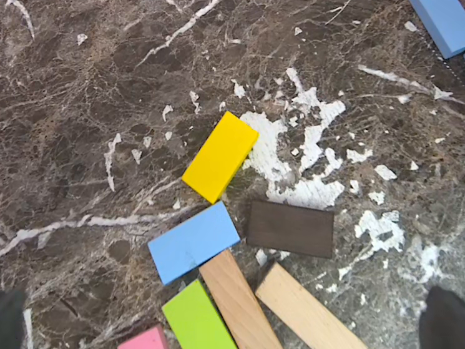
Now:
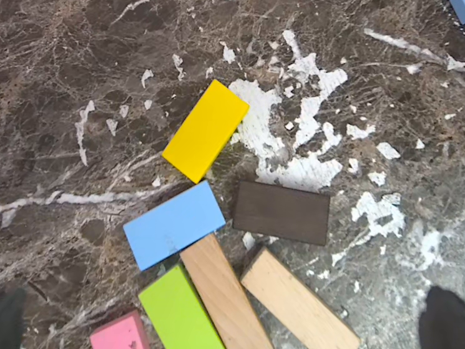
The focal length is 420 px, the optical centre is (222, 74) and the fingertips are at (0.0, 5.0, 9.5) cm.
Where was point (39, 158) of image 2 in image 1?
[72, 185]
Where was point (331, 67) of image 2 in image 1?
[330, 99]
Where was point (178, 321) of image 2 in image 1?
[198, 332]
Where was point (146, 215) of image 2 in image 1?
[167, 233]
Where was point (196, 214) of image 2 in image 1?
[211, 230]
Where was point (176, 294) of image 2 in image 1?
[196, 306]
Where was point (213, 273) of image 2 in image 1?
[230, 285]
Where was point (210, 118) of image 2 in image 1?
[223, 145]
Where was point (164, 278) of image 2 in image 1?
[184, 292]
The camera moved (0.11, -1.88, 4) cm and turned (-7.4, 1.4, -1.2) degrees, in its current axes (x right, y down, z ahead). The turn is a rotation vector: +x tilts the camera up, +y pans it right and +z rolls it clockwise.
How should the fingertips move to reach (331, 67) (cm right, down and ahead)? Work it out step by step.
Match in image 1: (330, 99)
Lens distortion: small, but non-square pixels can throw off triangulation
Depth ~ 30.3 cm
Right of the camera = (x - centre x) * depth / focal length = (331 - 222) * 30.3 / 420 = 7.9 cm
Down from the camera = (y - centre y) * depth / focal length = (67 - 74) * 30.3 / 420 = -0.5 cm
Offset = (right, down, depth) - fingertips = (7.9, -0.5, 30.3) - (0.0, 5.0, 9.5) = (7.9, -5.5, 20.8) cm
If I closed now, would that point be between the fingertips? no
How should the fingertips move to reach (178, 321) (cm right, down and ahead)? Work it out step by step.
Match in image 1: (198, 332)
Lens distortion: small
Corrected for the turn = (198, 332) rotated by (7.4, -1.4, 1.2) degrees = (185, 262)
Shift in y = 262 - 321 = -59 px
Pixels from centre = 262 - 74 = 188 px
Depth = (focal length * move down - pixels from centre * move ahead) / shift = (420 * (-1.88) - 188 * 4) / (-59) = (-789.6 - 752) / (-59) = -1541.6 / (-59) = 26.1 cm
Right of the camera ~ -2.7 cm
Down from the camera ~ 14.4 cm
Offset = (right, down, depth) - fingertips = (-2.7, 14.4, 26.1) - (0.0, 5.0, 9.5) = (-2.7, 9.4, 16.6) cm
If I closed now, would that point be between the fingertips? no
